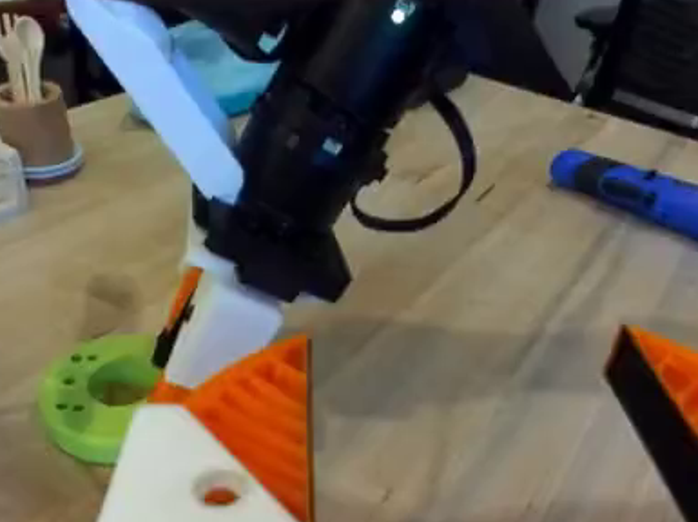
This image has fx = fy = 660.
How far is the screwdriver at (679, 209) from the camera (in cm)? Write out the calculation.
True size ≈ 4.3 cm
Endpoints: (673, 229), (689, 183)
Apparent size = √((689 - 673)² + (229 - 183)²) = 49 px
Depth = focal length · true size / apparent size = 660 · 4.3 / 49 = 57.9 cm
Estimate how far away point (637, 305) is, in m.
0.513
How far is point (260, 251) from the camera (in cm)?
26.6
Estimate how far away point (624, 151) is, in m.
0.763
